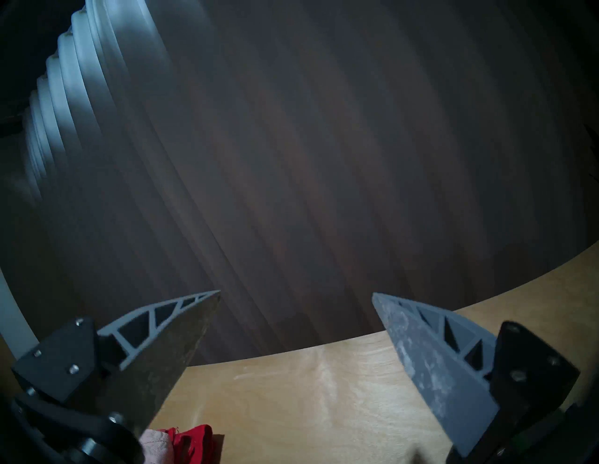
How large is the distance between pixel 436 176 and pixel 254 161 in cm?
64.0

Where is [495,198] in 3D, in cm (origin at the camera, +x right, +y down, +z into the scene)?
(65.6, -10.4, 65.8)

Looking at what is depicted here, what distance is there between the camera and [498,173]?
632mm

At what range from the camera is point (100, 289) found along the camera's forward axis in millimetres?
1454

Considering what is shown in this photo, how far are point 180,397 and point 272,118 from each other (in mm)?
842

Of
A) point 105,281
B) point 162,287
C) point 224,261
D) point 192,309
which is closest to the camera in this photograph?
point 192,309

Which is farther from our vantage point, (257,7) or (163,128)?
(163,128)

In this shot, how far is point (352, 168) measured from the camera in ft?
2.528

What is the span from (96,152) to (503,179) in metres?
1.842

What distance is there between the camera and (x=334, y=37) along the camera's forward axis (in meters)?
0.638

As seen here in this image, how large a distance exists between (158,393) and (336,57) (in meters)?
0.864

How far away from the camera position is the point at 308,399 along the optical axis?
285 mm

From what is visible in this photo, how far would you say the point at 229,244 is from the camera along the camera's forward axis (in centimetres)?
102.4

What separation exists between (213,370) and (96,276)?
5.219 ft

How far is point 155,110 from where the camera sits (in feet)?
2.965

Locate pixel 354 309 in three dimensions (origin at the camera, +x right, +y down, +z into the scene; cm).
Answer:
(25.1, 34.7, 96.7)

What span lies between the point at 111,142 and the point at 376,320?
1.544 meters

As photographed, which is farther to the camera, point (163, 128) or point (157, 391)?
point (163, 128)

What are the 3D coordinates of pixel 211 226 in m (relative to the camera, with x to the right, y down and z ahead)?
(-0.385, -0.017, 1.018)

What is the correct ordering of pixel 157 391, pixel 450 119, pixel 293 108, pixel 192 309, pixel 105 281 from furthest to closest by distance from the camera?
pixel 105 281 > pixel 293 108 > pixel 450 119 > pixel 192 309 > pixel 157 391

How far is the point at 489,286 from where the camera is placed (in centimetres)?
76.1

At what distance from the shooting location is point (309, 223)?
0.887m

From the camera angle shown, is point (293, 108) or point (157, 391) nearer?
point (157, 391)
